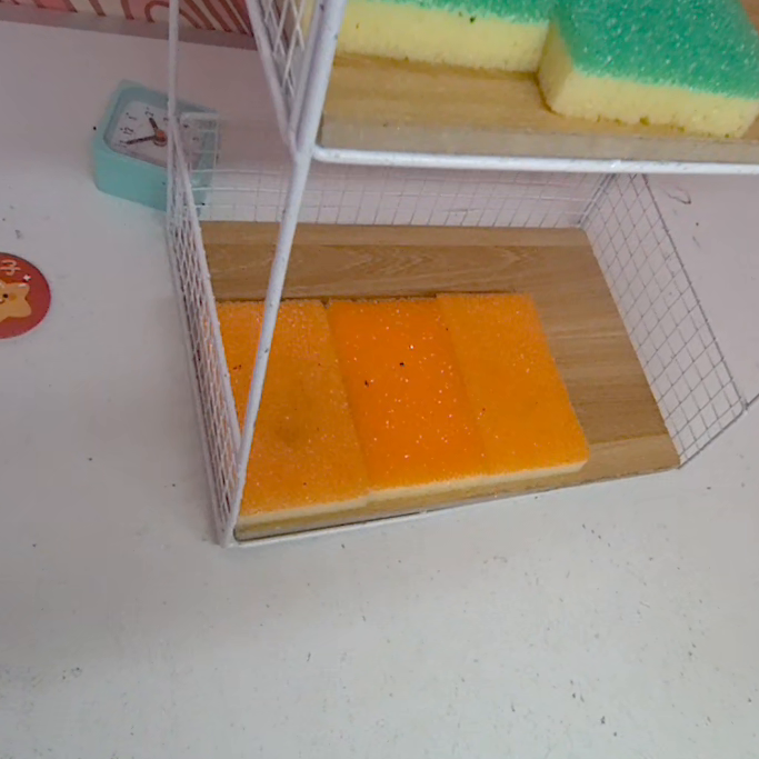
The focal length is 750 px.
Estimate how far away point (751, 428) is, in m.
0.554
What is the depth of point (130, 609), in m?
0.354
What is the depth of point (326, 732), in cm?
36.1
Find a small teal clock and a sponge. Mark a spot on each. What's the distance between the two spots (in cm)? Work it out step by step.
Small teal clock: pixel (132, 128), depth ≈ 44.3 cm
Sponge: pixel (658, 53), depth ≈ 20.6 cm
Offset across the image ≈ 26.4 cm
Depth offset = 44.3 − 20.6 = 23.7 cm
Total distance = √(offset across the image² + depth offset²) = √(26.4² + 23.7²) = 35.5 cm
